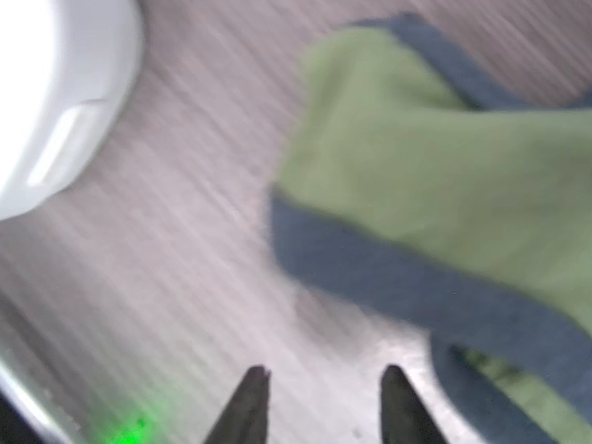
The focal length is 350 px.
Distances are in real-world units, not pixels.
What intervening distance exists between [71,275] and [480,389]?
152 millimetres

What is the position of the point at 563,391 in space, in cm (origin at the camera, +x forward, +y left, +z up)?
(10.5, -8.1, -4.8)

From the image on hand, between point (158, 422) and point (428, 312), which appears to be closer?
point (428, 312)

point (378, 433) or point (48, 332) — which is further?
point (48, 332)

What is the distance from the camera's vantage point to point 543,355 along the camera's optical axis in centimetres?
10.5

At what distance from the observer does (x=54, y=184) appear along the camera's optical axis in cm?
11.2

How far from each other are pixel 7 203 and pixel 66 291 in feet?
0.175

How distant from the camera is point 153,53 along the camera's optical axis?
0.373 feet

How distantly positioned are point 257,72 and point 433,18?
0.175 ft

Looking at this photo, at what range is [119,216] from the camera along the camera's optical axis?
131 millimetres

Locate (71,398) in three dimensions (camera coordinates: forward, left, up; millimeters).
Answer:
(157, 93, -68)

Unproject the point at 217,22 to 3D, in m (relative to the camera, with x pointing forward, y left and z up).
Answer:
(0.106, 0.024, 0.059)

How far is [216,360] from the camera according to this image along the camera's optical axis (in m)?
0.135

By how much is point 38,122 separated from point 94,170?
4.2 cm

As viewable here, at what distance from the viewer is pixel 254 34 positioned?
10.4 centimetres

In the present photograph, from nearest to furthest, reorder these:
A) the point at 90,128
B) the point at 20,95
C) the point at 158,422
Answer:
the point at 20,95 < the point at 90,128 < the point at 158,422

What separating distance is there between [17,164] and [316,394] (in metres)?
0.112

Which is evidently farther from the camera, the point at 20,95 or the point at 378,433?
the point at 378,433

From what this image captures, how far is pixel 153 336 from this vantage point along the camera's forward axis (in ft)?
0.458

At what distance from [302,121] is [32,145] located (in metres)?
0.073

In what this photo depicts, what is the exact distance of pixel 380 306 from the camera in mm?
111

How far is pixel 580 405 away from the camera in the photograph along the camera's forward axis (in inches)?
4.14

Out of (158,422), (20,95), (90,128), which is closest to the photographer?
(20,95)
